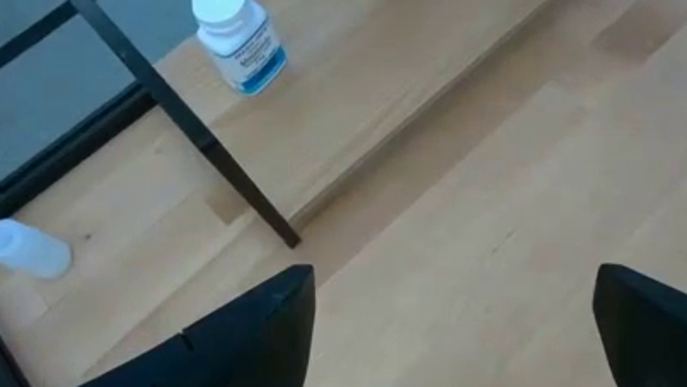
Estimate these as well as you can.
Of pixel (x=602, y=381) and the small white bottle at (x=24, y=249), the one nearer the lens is pixel (x=602, y=381).
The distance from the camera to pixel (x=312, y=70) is 46.7 cm.
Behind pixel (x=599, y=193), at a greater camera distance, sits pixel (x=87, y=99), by 123.8 cm.
